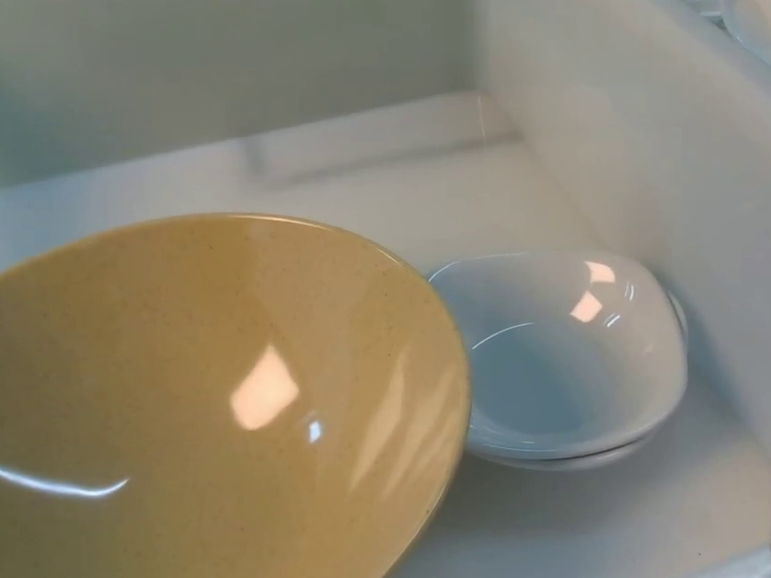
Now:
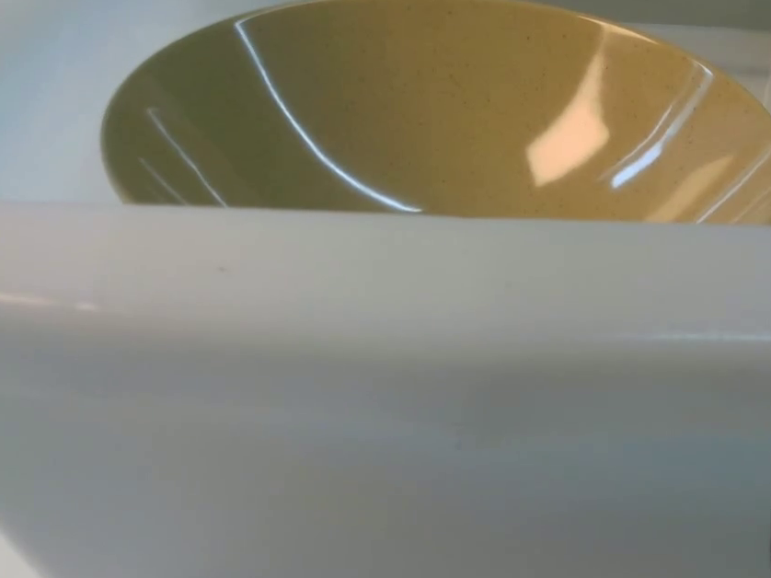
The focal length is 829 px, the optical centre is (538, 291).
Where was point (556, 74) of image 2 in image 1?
[251, 279]
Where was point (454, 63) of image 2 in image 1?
[145, 303]
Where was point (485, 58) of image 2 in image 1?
[175, 287]
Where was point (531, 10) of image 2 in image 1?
[206, 229]
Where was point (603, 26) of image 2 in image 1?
[282, 223]
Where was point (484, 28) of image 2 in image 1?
[164, 261]
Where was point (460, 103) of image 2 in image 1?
[164, 337]
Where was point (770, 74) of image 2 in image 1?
[478, 143]
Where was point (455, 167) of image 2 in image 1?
[179, 397]
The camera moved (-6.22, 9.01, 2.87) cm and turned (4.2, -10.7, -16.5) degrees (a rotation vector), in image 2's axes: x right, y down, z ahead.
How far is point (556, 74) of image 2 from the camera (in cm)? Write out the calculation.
In image 1: (251, 279)
Lens distortion: small
With the camera's turn undone = (251, 279) rotated by (-4.2, 10.7, 16.5) degrees = (420, 283)
Disparity in y = 283 - 74 = 209 px
Pixels from centre = 283 - 291 = -8 px
Depth = (focal length * move down - pixels from centre * move ahead) / disparity = (829 * 9.01 - (-8) * 2.87) / 209 = (7469.29 - (-22.96)) / 209 = 7492.25 / 209 = 35.8 cm
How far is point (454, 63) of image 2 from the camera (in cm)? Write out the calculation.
In image 1: (145, 303)
Lens distortion: small
With the camera's turn undone = (145, 303) rotated by (-4.2, 10.7, 16.5) degrees = (323, 277)
Disparity in y = 277 - 63 = 214 px
Pixels from centre = 277 - 291 = -14 px
Depth = (focal length * move down - pixels from centre * move ahead) / disparity = (829 * 9.01 - (-14) * 2.87) / 214 = (7469.29 - (-40.18)) / 214 = 7509.47 / 214 = 35.1 cm
